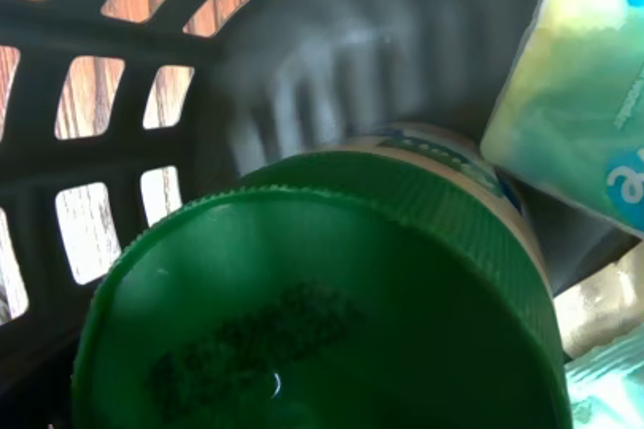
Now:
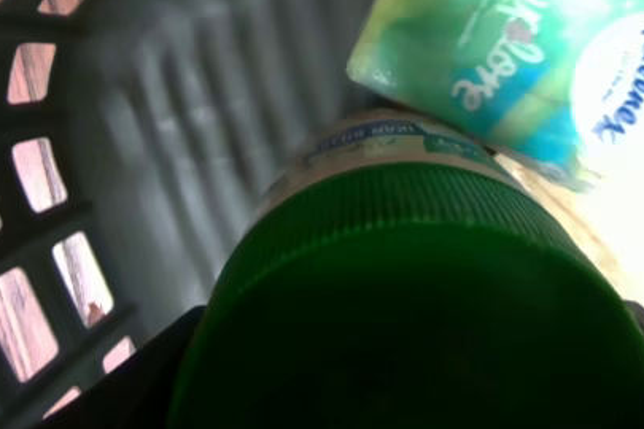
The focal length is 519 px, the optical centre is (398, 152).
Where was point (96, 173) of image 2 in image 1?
hidden
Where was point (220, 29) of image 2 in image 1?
[361, 60]
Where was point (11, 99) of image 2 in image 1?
[146, 124]
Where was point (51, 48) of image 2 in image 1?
[189, 71]
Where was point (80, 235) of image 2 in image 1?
hidden
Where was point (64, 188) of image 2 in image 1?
hidden
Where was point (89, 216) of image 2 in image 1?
hidden
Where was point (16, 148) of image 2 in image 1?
[143, 174]
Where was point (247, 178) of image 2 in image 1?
hidden
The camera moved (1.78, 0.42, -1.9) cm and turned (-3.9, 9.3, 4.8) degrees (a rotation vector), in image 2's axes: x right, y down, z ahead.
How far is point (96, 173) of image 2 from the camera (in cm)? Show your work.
Match in image 1: hidden, so can't triangulate
Depth by eye ≈ 15.3 cm
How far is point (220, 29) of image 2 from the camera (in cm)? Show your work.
Match in image 1: (361, 60)
Lens distortion: small
With the camera's turn undone = (361, 60) rotated by (3.9, -9.3, -4.8) degrees = (264, 27)
Shift in x = 264 - 220 = 44 px
Pixels from centre = 264 - 398 = -134 px
Depth = (focal length × move right - pixels from centre × move ahead) / shift = (519 × 1.78 - (-134) × (-1.9)) / 44 = (923.82 - 254.6) / 44 = 669.22 / 44 = 15.2 cm
